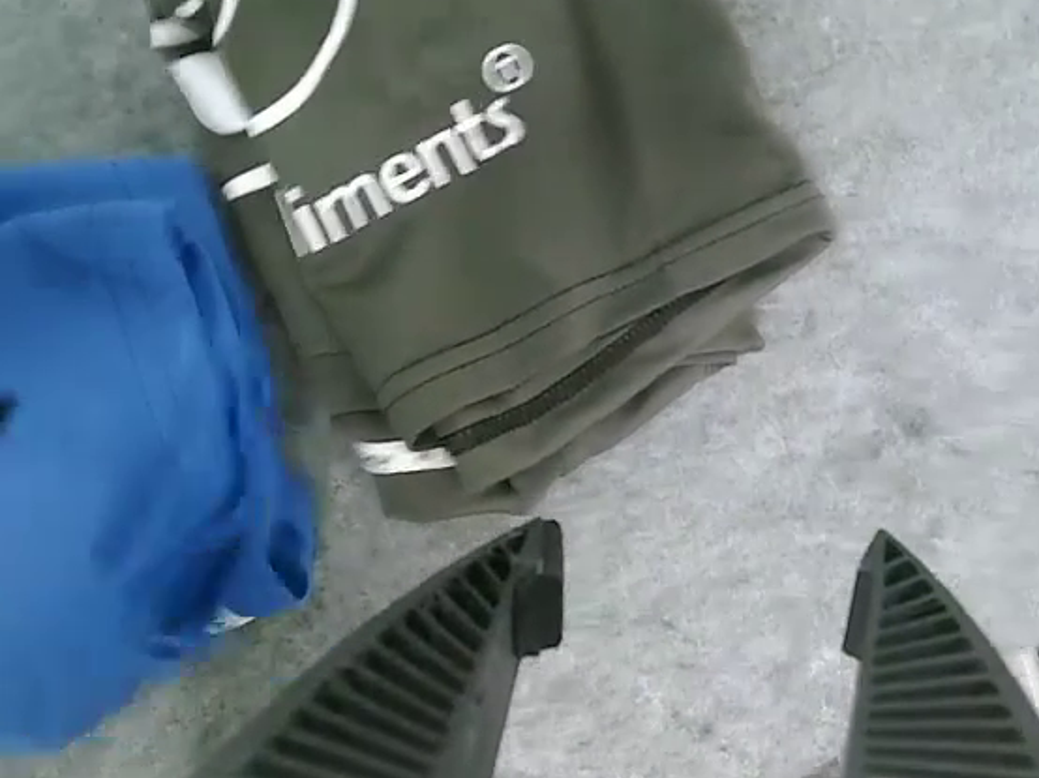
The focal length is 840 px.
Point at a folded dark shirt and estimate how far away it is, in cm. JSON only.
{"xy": [507, 201], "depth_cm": 25.0}
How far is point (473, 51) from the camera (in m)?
0.242
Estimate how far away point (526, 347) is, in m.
0.250
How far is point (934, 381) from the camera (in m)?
0.311
